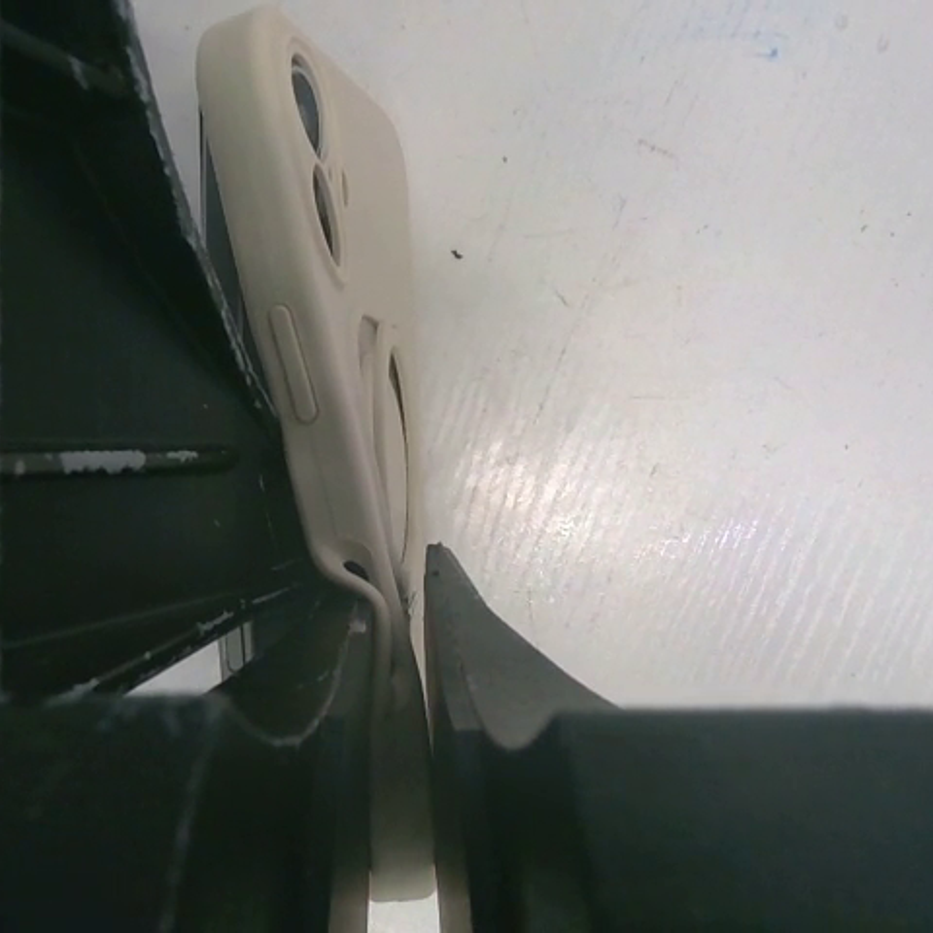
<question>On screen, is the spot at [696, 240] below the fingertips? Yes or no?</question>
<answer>No.</answer>
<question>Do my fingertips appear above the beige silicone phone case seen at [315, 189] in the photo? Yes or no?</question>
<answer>No.</answer>
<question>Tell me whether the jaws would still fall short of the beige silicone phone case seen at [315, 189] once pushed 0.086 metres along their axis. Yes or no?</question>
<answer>No.</answer>
